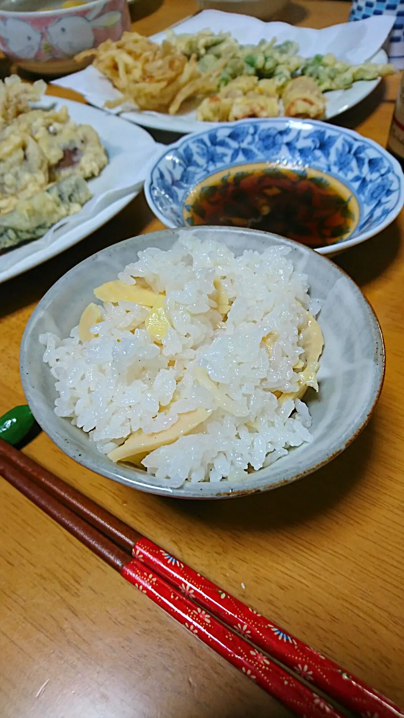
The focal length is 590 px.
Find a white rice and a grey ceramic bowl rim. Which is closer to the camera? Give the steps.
White rice: pixel (192, 343), depth: about 21.8 cm
Grey ceramic bowl rim: pixel (174, 491), depth: about 18.5 cm
Depths: 18.5 < 21.8
Answer: grey ceramic bowl rim
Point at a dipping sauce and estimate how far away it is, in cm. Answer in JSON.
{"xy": [277, 203], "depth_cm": 31.0}
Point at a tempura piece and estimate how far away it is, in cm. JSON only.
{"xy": [144, 71], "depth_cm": 39.2}
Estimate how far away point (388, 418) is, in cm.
23.6
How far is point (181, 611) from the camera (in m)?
0.196
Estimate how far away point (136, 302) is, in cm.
23.0
